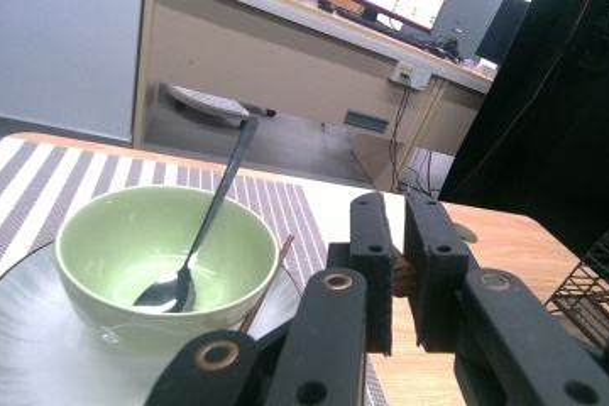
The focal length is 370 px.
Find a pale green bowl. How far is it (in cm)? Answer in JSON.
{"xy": [124, 239], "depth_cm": 24.4}
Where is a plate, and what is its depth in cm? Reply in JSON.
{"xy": [60, 367], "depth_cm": 20.0}
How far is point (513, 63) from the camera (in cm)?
141.4
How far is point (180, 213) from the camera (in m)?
0.267
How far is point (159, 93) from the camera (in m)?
1.916
